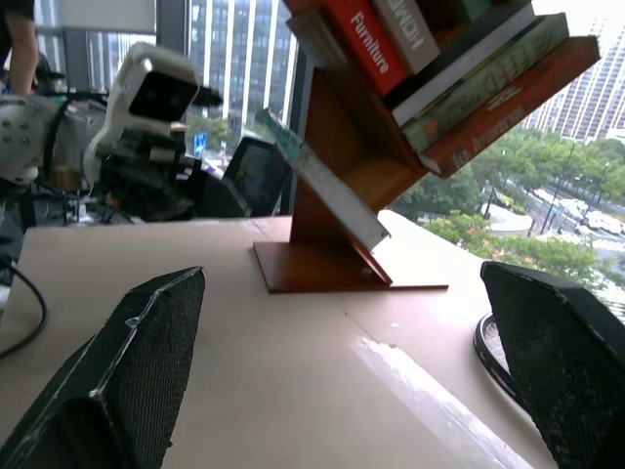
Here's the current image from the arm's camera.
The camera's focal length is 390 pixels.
Depth check: is the point at 460,450 in front of the point at 453,131 from the camera's point of view? Return a boolean.
Answer: True
How do the point at 425,172 and the point at 584,368 compare, which is closer to the camera?
Answer: The point at 584,368.
Please tell me the depth of the point at 456,73 as seen from the camera. I need it in inches.
Answer: 16.3 in.
Between the point at 584,368 and the point at 453,131, what's the distance, in inches?
Answer: 15.9 in.
